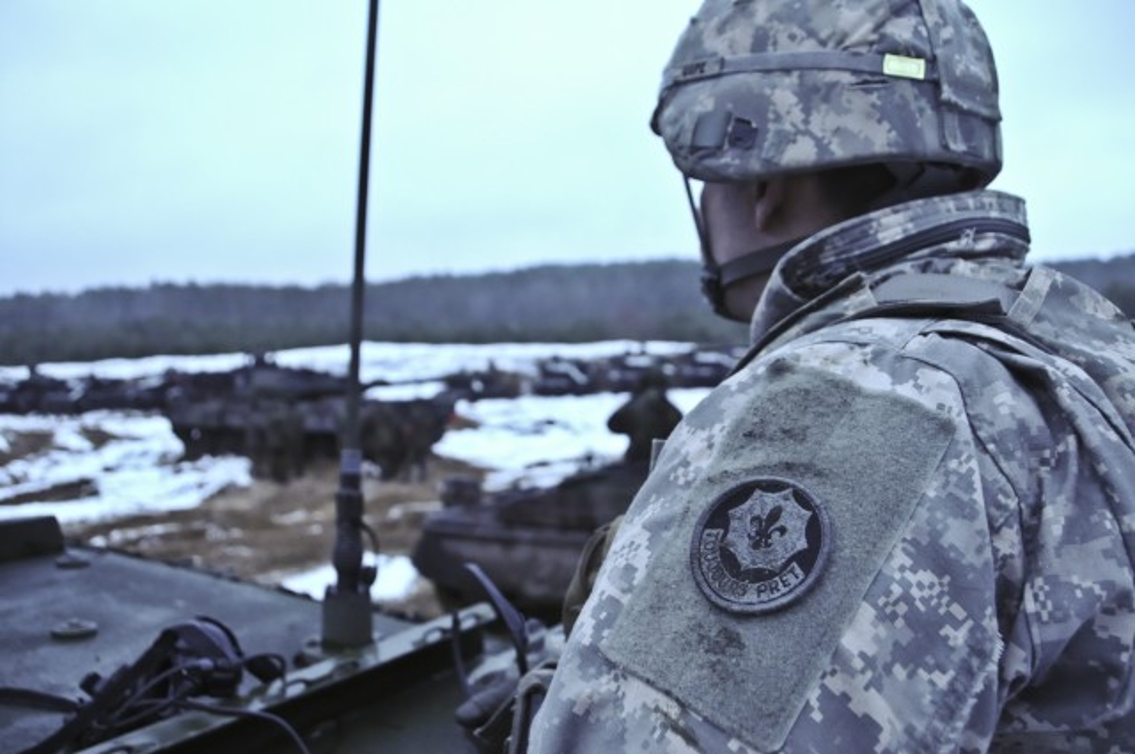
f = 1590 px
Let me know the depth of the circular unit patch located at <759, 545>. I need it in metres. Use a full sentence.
The distance between the lens and the circular unit patch located at <759, 545> is 0.834 m.
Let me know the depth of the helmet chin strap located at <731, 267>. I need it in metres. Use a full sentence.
The distance between the lens and the helmet chin strap located at <731, 267> is 1.026 m.
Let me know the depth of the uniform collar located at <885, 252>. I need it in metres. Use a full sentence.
The distance between the lens and the uniform collar located at <885, 252> is 0.944 m.
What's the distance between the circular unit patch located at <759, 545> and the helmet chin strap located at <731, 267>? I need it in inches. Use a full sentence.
distance from the circular unit patch located at <759, 545> to the helmet chin strap located at <731, 267> is roughly 9.8 in
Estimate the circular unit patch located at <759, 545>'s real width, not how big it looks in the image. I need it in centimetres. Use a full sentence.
For the circular unit patch located at <759, 545>, the width is 6.7 cm.
